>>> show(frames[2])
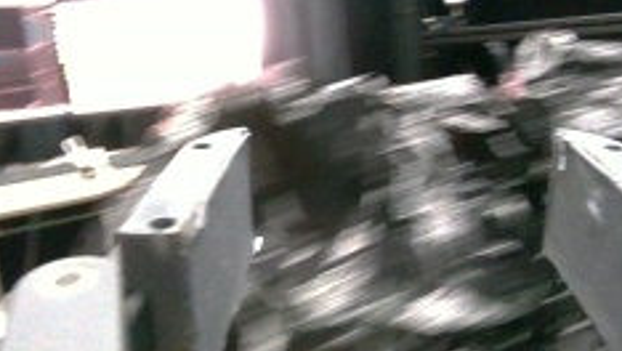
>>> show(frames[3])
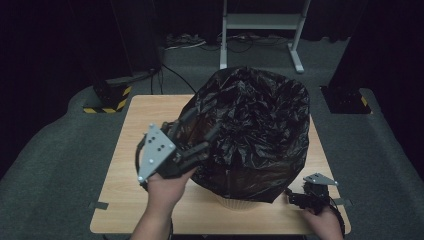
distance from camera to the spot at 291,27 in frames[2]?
212 cm
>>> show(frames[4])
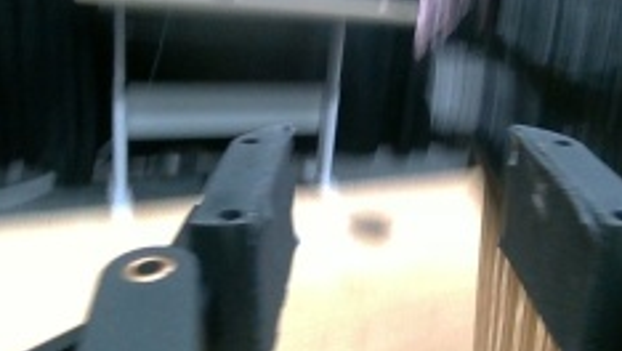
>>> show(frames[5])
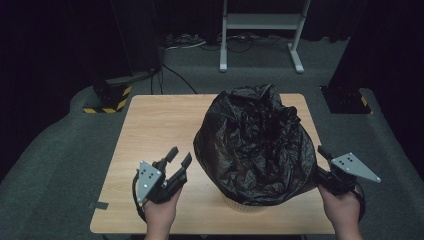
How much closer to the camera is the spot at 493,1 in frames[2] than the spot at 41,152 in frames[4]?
59 cm
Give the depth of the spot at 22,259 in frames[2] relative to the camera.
186 cm
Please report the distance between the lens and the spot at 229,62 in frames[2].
188 cm
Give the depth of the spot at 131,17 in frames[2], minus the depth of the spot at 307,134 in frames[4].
-47 cm
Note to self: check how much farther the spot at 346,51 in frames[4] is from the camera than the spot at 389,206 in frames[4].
157 cm
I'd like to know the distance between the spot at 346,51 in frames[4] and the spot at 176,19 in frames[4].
66 cm
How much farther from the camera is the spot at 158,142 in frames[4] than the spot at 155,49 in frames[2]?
36 cm
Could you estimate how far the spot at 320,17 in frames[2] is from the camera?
216 cm
